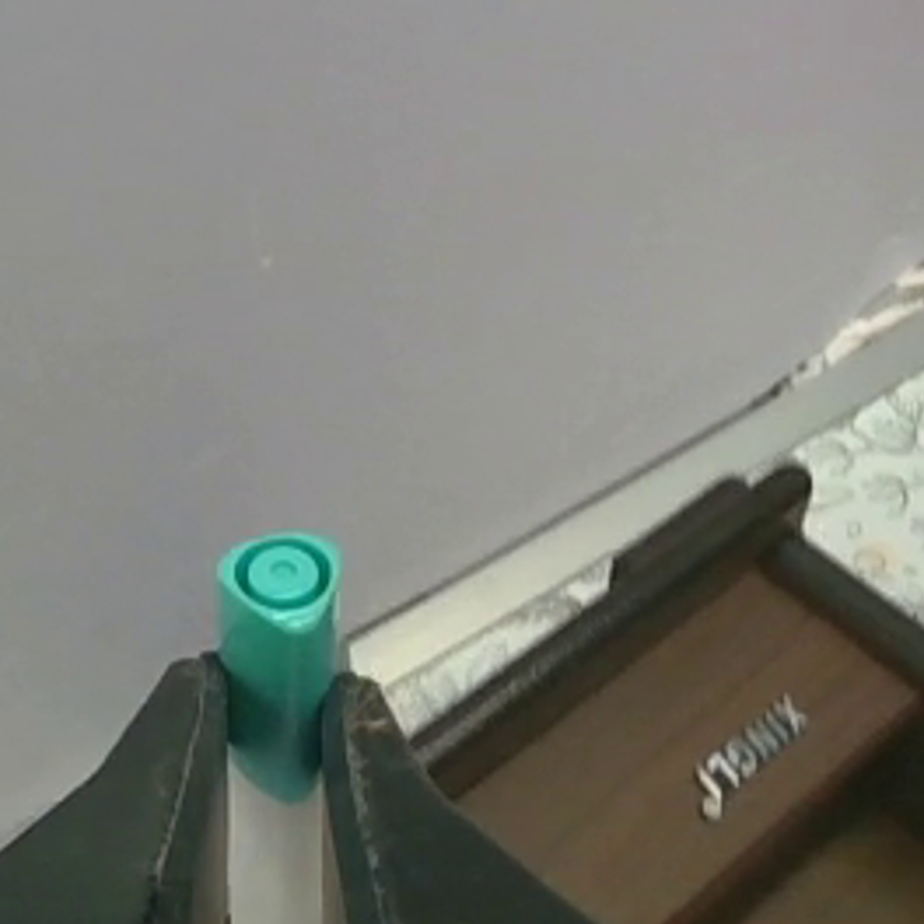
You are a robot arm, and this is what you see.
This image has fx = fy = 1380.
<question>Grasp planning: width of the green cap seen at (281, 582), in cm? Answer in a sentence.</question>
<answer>Width-wise, the green cap seen at (281, 582) comes in at 1.2 cm.</answer>
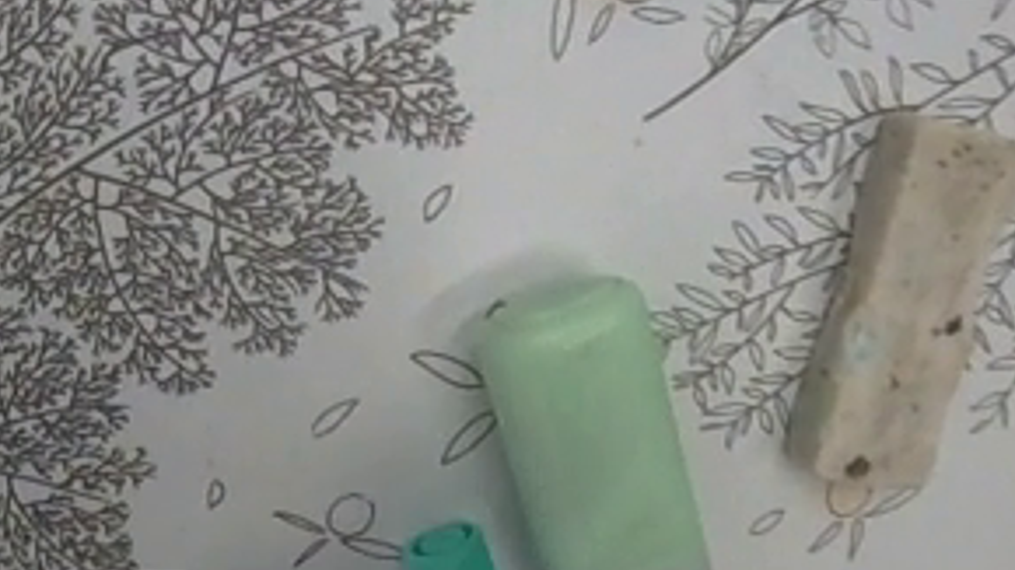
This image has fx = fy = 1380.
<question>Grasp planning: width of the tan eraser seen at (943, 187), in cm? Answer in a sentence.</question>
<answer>Width-wise, the tan eraser seen at (943, 187) comes in at 2.0 cm.</answer>
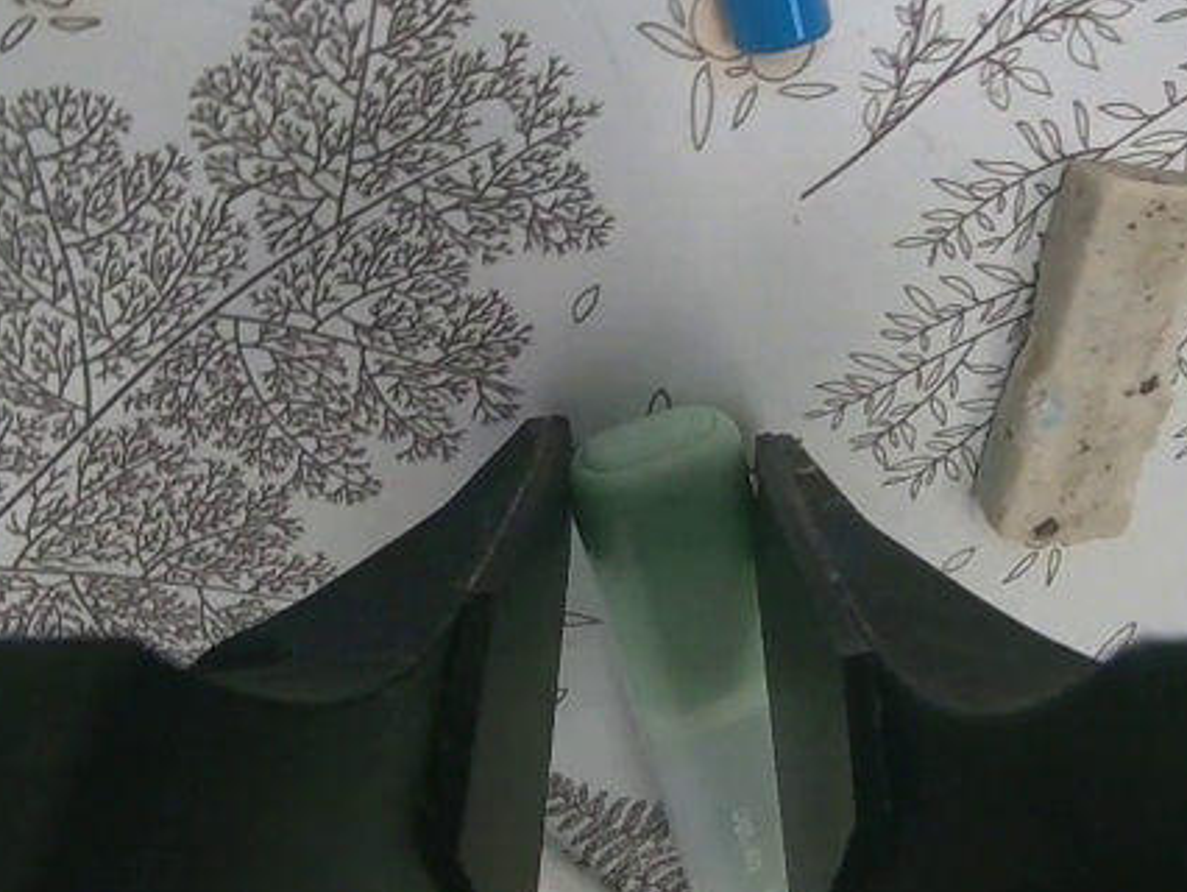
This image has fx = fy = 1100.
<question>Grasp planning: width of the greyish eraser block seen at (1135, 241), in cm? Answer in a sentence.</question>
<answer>Width-wise, the greyish eraser block seen at (1135, 241) comes in at 2.0 cm.</answer>
